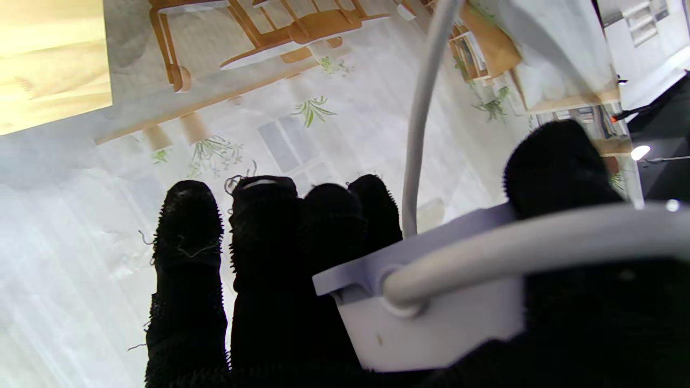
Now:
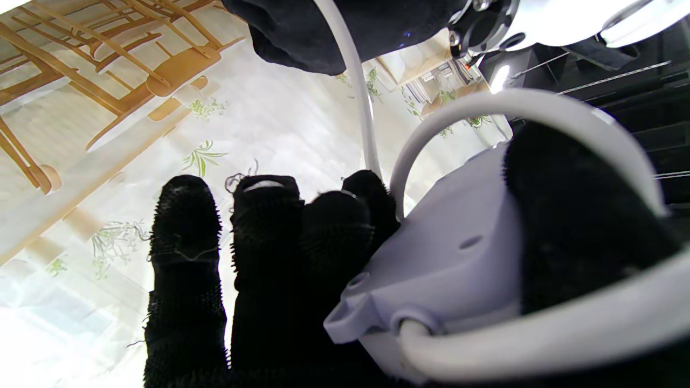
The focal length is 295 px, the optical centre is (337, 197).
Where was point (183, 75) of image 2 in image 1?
[323, 31]
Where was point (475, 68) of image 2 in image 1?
[623, 123]
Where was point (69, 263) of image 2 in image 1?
[170, 157]
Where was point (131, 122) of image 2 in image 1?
[265, 56]
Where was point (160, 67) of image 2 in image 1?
[305, 17]
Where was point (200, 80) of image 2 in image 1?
[336, 39]
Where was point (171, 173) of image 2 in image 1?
[281, 113]
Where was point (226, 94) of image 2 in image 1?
[355, 60]
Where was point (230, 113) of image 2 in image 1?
[352, 79]
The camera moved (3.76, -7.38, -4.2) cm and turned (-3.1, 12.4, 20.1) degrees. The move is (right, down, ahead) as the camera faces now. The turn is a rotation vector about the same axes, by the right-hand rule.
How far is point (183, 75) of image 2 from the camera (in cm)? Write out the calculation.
In image 1: (323, 31)
Lens distortion: small
Corrected for the turn = (323, 31) rotated by (3.1, -12.4, -20.1) degrees = (191, 27)
Parallax in y = 27 - 75 = -48 px
Pixels from centre = 27 - 197 = -170 px
Depth = (focal length * move down - pixels from centre * move ahead) / parallax = (295 * (-7.38) - (-170) * (-4.2)) / (-48) = (-2177.1 - 714) / (-48) = -2891.1 / (-48) = 60.2 cm
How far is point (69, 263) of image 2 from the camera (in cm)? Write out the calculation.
In image 1: (170, 157)
Lens distortion: small
Corrected for the turn = (170, 157) rotated by (3.1, -12.4, -20.1) degrees = (65, 216)
Parallax in y = 216 - 263 = -47 px
Pixels from centre = 216 - 197 = 19 px
Depth = (focal length * move down - pixels from centre * move ahead) / parallax = (295 * (-7.38) - 19 * (-4.2)) / (-47) = (-2177.1 - (-79.8)) / (-47) = -2097.3 / (-47) = 44.6 cm
